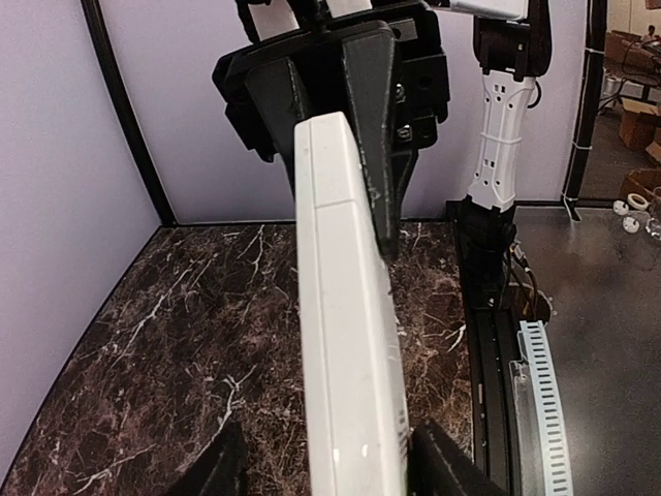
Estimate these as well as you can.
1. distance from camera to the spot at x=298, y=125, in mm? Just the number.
99
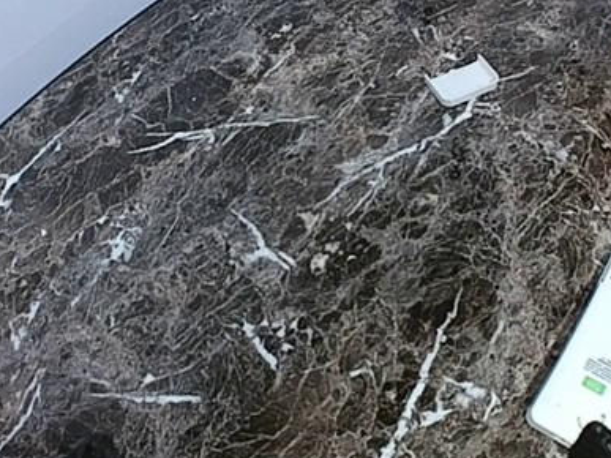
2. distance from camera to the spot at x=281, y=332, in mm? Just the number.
356
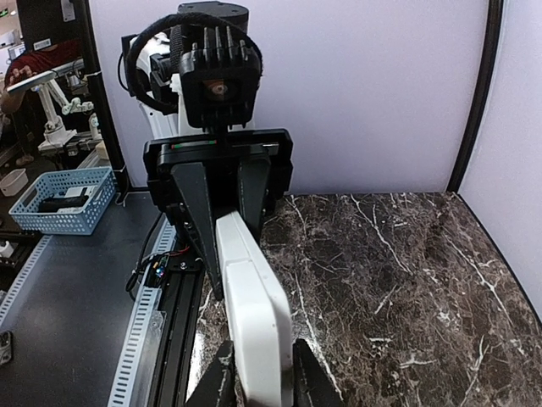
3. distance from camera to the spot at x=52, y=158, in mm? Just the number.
1201
